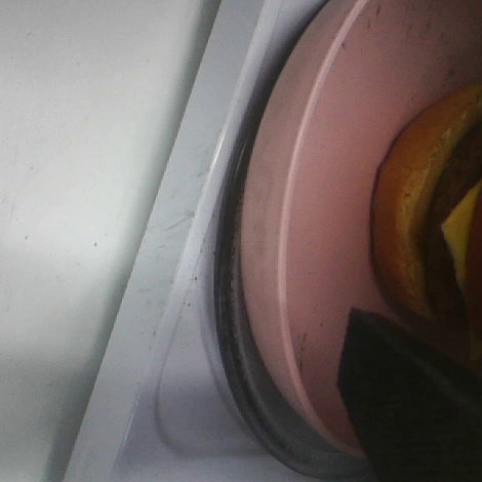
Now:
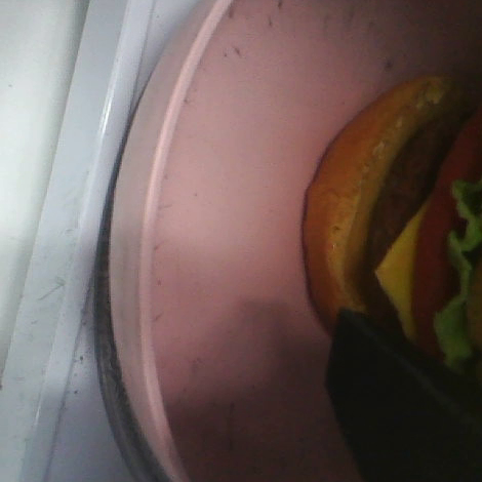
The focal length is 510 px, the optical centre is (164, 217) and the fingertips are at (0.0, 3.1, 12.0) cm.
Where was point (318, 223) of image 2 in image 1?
[390, 191]
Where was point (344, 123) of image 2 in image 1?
[414, 114]
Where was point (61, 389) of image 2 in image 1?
[181, 298]
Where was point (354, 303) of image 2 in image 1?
[414, 258]
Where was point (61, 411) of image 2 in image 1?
[179, 317]
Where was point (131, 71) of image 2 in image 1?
[261, 55]
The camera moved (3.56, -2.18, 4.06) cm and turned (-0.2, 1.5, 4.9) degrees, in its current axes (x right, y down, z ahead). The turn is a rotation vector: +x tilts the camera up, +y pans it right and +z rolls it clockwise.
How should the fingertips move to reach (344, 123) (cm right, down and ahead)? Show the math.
In image 1: (414, 114)
Lens distortion: small
With the camera's turn undone = (414, 114) rotated by (0.2, -1.5, -4.9) degrees = (388, 93)
Parallax in x = 388 - 344 = 44 px
Pixels from centre = 388 - 164 = 224 px
Depth = (focal length * move right - pixels from centre * move ahead) / parallax = (510 * 3.56 - 224 * 4.06) / 44 = (1815.6 - 909.44) / 44 = 906.16 / 44 = 20.6 cm
Right of the camera = (x - centre x) * depth / focal length = (344 - 164) * 20.6 / 510 = 7.3 cm
Down from the camera = (y - centre y) * depth / focal length = (123 - 217) * 20.6 / 510 = -3.8 cm
From the fingertips = (right, down, depth) - fingertips = (7.3, -3.8, 20.6) - (0.0, 3.1, 12.0) = (7.3, -6.9, 8.6) cm
Between the fingers? no
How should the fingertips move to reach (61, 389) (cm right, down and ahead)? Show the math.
In image 1: (181, 298)
Lens distortion: small
With the camera's turn undone = (181, 298) rotated by (0.2, -1.5, -4.9) degrees = (174, 295)
Parallax in x = 174 - 61 = 113 px
Pixels from centre = 174 - 164 = 10 px
Depth = (focal length * move right - pixels from centre * move ahead) / parallax = (510 * 3.56 - 10 * 4.06) / 113 = (1815.6 - 40.6) / 113 = 1775 / 113 = 15.7 cm
Right of the camera = (x - centre x) * depth / focal length = (61 - 164) * 15.7 / 510 = -3.2 cm
Down from the camera = (y - centre y) * depth / focal length = (389 - 217) * 15.7 / 510 = 5.3 cm
From the fingertips = (right, down, depth) - fingertips = (-3.2, 5.3, 15.7) - (0.0, 3.1, 12.0) = (-3.2, 2.2, 3.7) cm
Between the fingers? no
